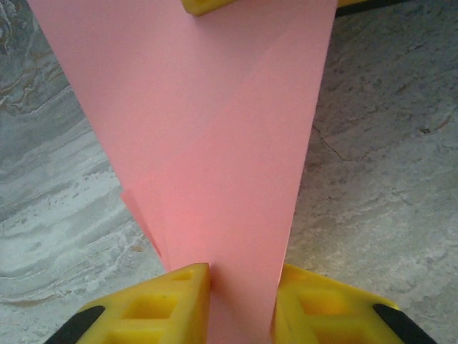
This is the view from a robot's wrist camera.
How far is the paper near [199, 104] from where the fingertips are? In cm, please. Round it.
6
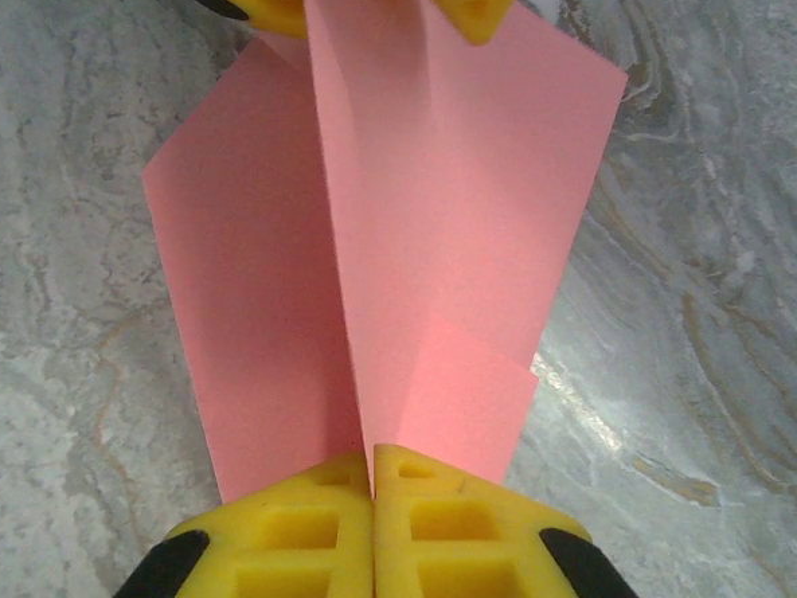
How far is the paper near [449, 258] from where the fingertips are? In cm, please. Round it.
5
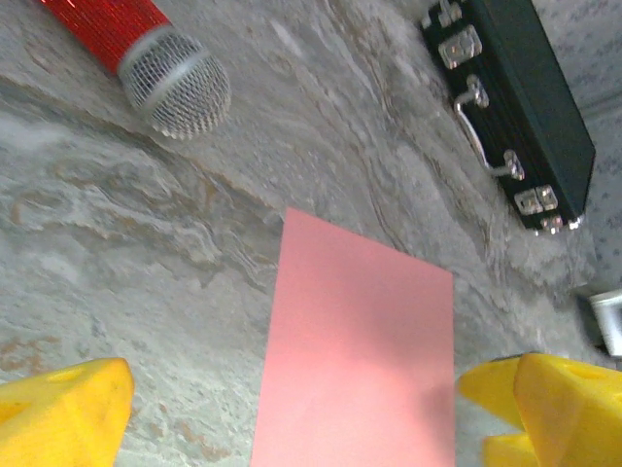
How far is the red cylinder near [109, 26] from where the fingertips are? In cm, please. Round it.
18
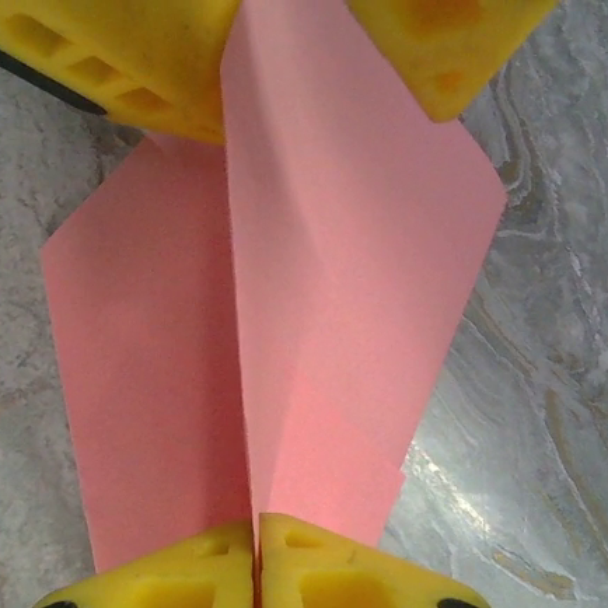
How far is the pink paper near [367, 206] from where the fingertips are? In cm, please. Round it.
9
